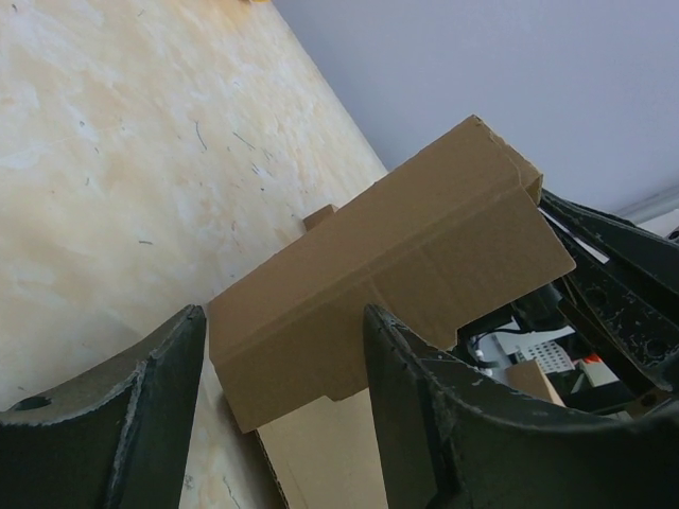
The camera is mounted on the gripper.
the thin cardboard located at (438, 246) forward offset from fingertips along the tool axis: 1.1 centimetres
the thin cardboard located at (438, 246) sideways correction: right: 4.8 centimetres
